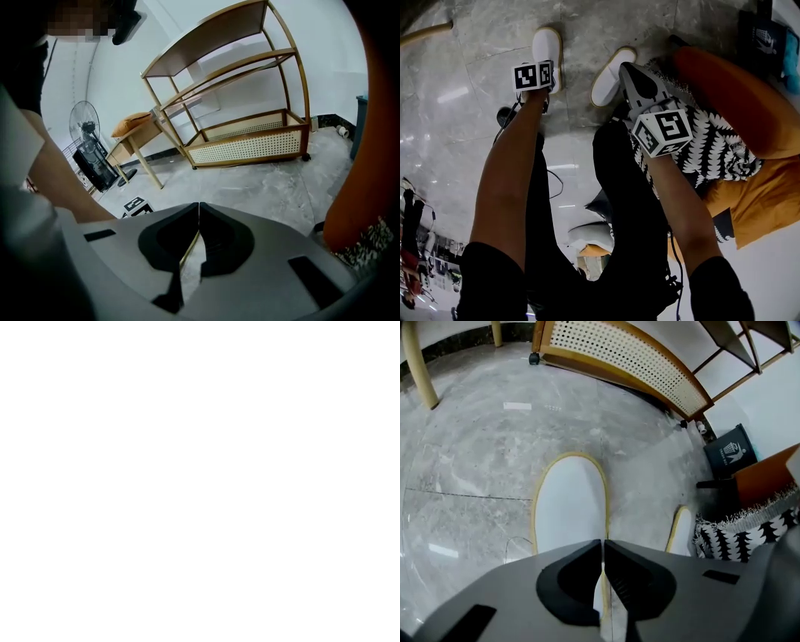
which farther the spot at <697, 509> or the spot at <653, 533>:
the spot at <697, 509>
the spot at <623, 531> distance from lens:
18.1 centimetres
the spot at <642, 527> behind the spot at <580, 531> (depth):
5.2 centimetres
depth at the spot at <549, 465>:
16.5 centimetres
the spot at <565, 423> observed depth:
19.8 centimetres
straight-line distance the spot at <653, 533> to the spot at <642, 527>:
3.4 centimetres
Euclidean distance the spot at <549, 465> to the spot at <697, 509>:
46.1 centimetres
